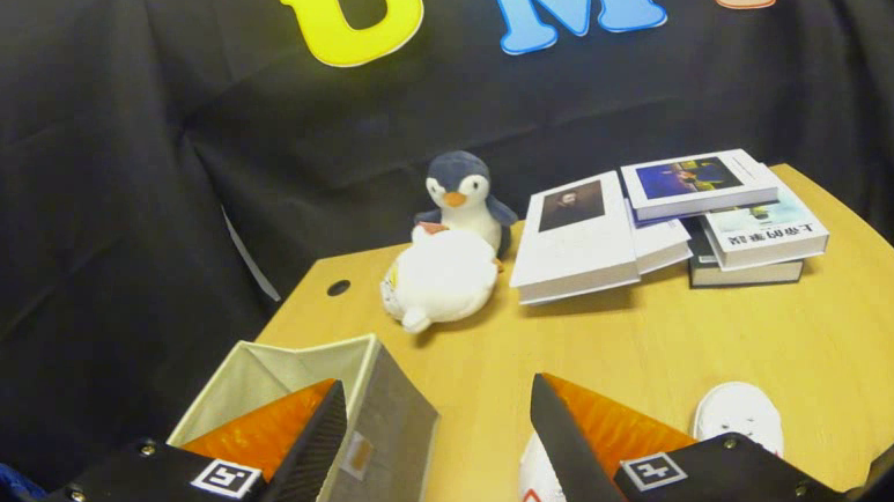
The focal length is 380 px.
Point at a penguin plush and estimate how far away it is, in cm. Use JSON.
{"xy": [458, 182], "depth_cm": 58.3}
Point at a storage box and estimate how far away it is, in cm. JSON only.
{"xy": [392, 477], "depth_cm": 26.6}
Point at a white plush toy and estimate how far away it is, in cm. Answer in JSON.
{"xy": [438, 282], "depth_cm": 51.7}
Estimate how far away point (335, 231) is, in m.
1.012
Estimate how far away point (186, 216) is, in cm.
96.4
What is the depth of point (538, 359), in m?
0.427
